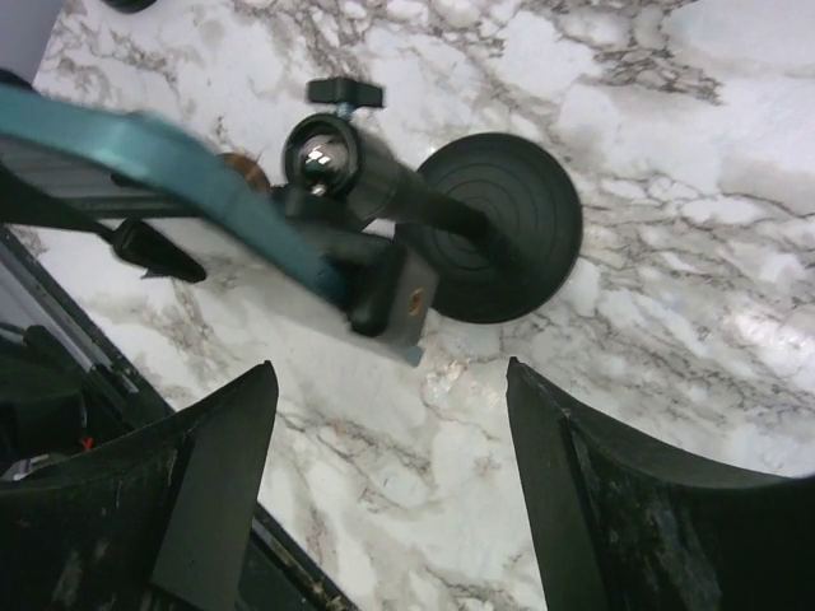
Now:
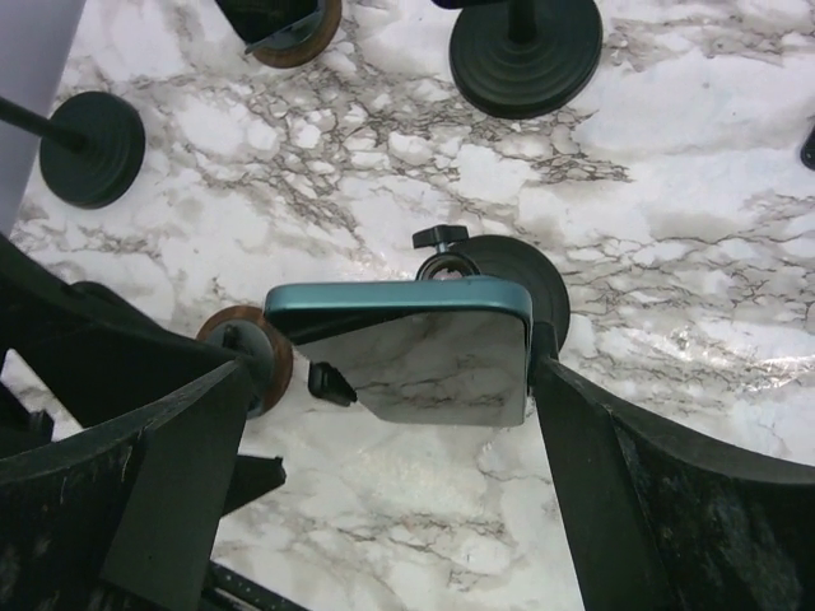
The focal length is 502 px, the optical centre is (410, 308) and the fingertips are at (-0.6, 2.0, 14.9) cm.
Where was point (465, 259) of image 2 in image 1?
[348, 128]
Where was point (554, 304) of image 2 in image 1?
[557, 242]
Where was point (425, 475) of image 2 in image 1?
[368, 386]
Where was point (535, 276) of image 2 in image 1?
[546, 201]
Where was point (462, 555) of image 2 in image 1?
[381, 478]
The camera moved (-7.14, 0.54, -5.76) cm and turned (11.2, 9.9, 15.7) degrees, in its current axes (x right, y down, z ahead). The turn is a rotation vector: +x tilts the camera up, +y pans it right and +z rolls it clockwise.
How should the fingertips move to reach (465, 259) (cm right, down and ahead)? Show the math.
In image 1: (348, 128)
Lens distortion: small
Corrected for the turn = (348, 128) rotated by (-11.2, -9.9, -15.7) degrees = (229, 261)
Disparity in x = 229 - 465 = -236 px
Pixels from centre = 229 - 410 = -181 px
Depth = (focal length × move right - pixels from centre × move ahead) / disparity = (502 × (-7.14) - (-181) × (-5.76)) / (-236) = (-3584.28 - 1042.56) / (-236) = -4626.84 / (-236) = 19.6 cm
Right of the camera = (x - centre x) × depth / focal length = (465 - 410) × 19.6 / 502 = 2.1 cm
Down from the camera = (y - centre y) × depth / focal length = (259 - 308) × 19.6 / 502 = -1.9 cm
Offset = (right, down, depth) - fingertips = (2.1, -1.9, 19.6) - (-0.6, 2.0, 14.9) = (2.7, -3.9, 4.7) cm
Would closing now pinch that exact spot? no
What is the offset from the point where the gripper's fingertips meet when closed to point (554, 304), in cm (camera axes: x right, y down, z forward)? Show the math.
In image 1: (557, 242)
Lens distortion: small
Corrected for the turn = (557, 242) rotated by (-11.2, -9.9, -15.7) degrees = (457, 316)
Disparity in x = 457 - 554 = -97 px
Pixels from centre = 457 - 410 = 47 px
Depth = (focal length × move right - pixels from centre × move ahead) / disparity = (502 × (-7.14) - 47 × (-5.76)) / (-97) = (-3584.28 - (-270.72)) / (-97) = -3313.56 / (-97) = 34.2 cm
Right of the camera = (x - centre x) × depth / focal length = (554 - 410) × 34.2 / 502 = 9.8 cm
Down from the camera = (y - centre y) × depth / focal length = (304 - 308) × 34.2 / 502 = -0.3 cm
Offset = (right, down, depth) - fingertips = (9.8, -0.3, 34.2) - (-0.6, 2.0, 14.9) = (10.4, -2.3, 19.3) cm
Would closing now pinch that exact spot? no
